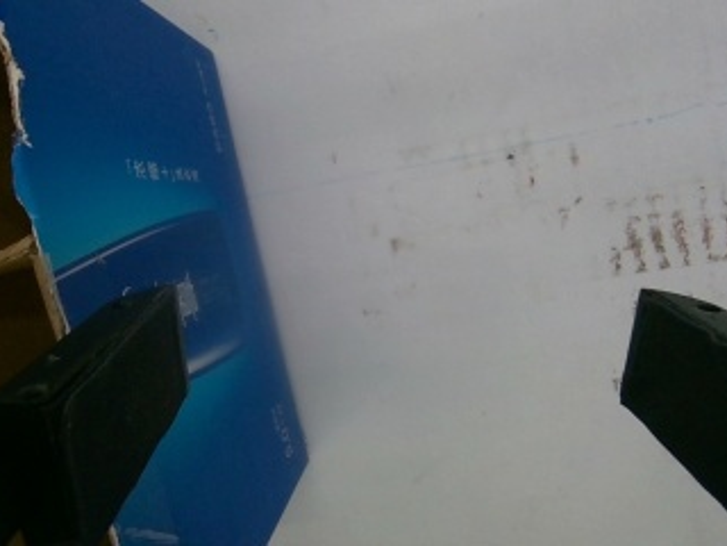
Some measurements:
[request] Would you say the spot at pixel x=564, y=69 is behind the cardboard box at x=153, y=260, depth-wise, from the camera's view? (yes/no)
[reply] yes
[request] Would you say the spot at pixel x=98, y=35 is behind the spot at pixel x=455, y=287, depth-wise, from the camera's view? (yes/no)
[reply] no
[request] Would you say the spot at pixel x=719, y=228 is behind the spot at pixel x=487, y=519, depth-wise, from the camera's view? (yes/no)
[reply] no
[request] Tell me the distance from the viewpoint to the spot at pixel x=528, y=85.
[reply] 10.0 inches
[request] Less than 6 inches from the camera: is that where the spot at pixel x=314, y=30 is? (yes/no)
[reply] no
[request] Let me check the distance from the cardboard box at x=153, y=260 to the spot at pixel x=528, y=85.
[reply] 7.9 inches
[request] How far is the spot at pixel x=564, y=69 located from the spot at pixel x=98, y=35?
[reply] 8.3 inches
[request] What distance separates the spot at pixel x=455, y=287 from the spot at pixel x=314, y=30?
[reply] 6.2 inches
